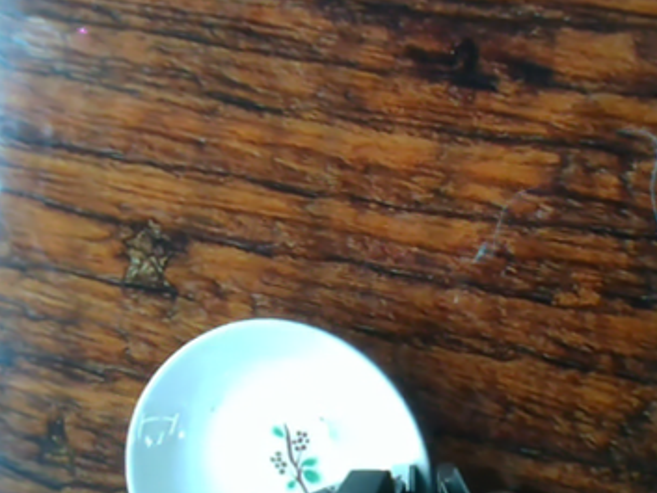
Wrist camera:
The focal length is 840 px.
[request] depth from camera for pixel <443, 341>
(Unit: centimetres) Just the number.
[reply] 27.2
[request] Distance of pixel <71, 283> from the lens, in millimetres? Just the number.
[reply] 306
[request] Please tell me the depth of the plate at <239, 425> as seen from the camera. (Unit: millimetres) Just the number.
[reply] 245
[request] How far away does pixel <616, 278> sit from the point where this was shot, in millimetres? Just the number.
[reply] 253
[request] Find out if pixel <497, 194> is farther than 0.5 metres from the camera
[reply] no
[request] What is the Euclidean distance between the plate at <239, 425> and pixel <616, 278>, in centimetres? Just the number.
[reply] 12.2
